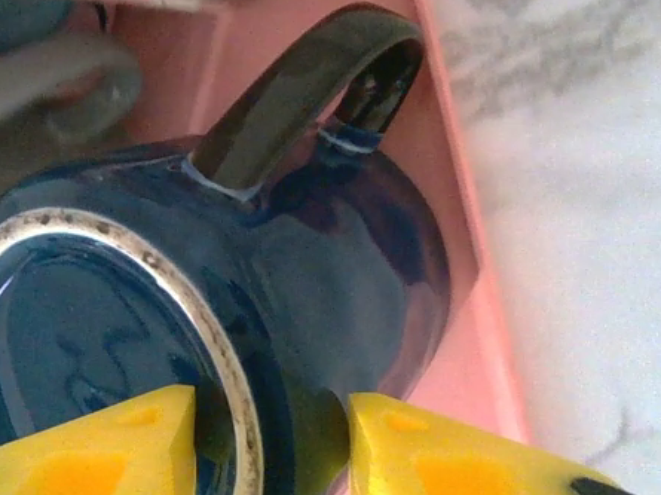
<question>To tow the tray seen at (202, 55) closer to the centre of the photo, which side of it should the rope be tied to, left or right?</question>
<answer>Right</answer>
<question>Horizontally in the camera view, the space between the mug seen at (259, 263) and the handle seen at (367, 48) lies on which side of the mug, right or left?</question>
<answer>Right</answer>
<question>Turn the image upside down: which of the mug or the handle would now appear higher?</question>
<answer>The mug</answer>
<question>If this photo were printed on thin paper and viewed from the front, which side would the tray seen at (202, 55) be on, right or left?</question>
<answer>Left</answer>
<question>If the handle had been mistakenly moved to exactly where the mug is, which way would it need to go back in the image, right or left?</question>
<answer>Right</answer>
